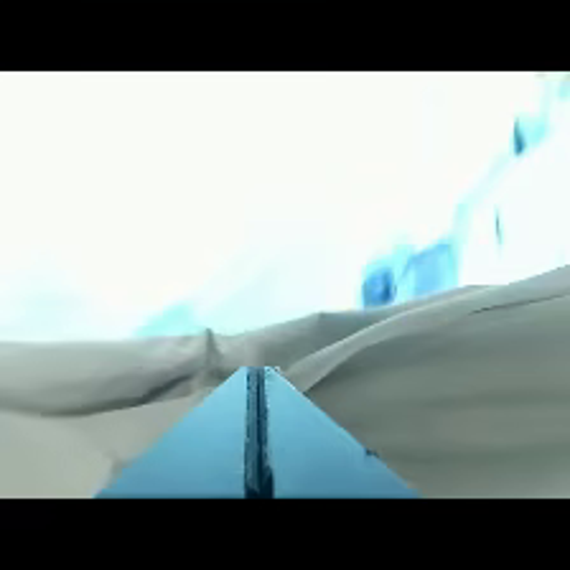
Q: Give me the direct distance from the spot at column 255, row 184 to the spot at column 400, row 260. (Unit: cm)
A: 26.7
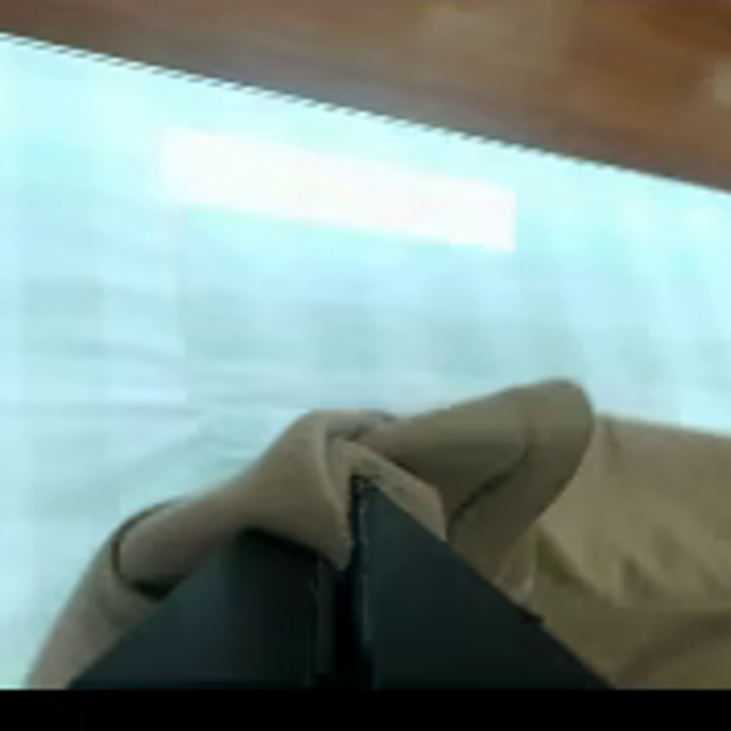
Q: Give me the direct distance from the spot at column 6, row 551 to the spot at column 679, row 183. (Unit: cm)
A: 57.0
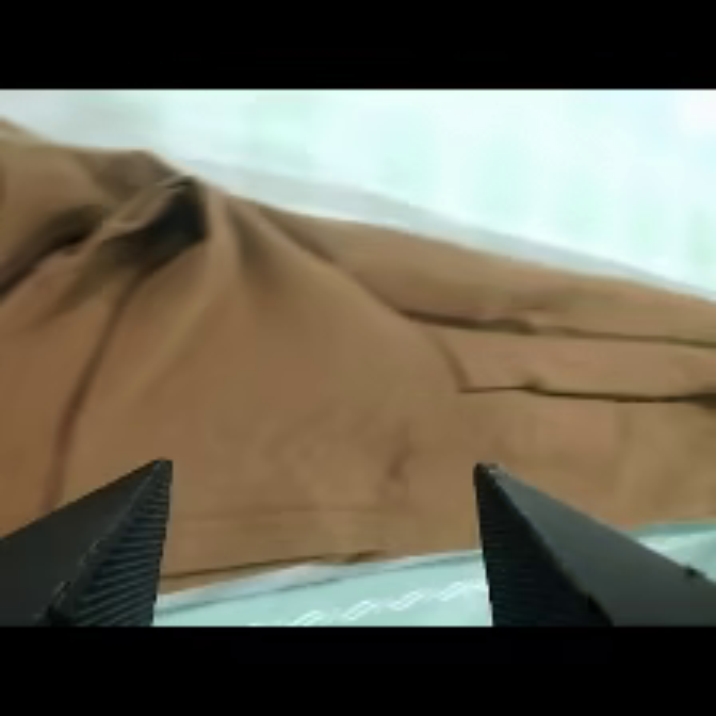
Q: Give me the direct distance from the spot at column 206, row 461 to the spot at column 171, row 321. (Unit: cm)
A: 6.3
